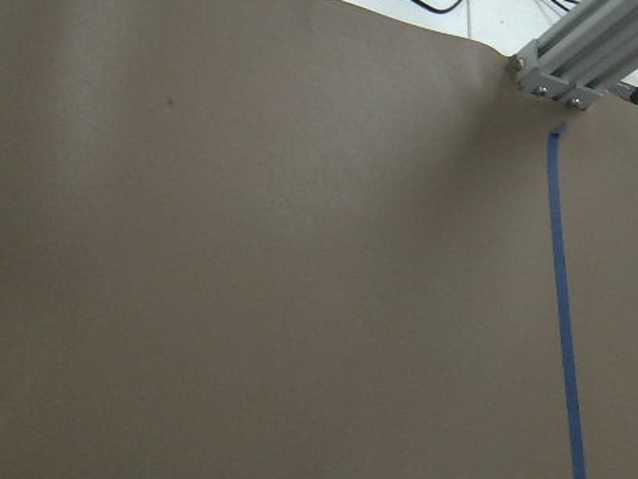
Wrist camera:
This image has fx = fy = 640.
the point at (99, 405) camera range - 295 millimetres.
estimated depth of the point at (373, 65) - 431 millimetres.
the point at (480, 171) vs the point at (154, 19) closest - The point at (154, 19).
